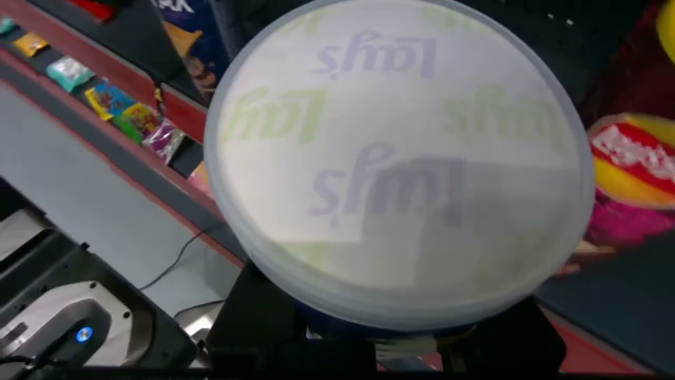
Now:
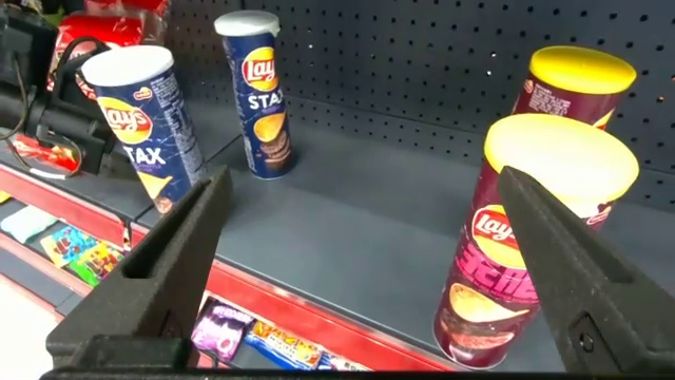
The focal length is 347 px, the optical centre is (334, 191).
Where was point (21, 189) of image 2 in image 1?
[50, 32]
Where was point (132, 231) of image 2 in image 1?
[164, 93]
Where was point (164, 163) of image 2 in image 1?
[191, 11]
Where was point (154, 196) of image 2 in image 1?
[183, 54]
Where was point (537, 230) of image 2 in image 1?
on the gripper
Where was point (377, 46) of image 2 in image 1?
out of view
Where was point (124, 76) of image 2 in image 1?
out of view
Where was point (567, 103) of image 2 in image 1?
out of view
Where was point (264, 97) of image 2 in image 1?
out of view
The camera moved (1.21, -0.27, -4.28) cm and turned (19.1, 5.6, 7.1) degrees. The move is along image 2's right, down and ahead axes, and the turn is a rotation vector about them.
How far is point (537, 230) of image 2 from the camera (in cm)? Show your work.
Match in image 1: it moves with the camera, so can't triangulate
Estimated depth ~ 10.6 cm
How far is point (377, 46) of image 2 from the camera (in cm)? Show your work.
Match in image 1: out of view, so can't triangulate
Estimated depth ~ 45.7 cm
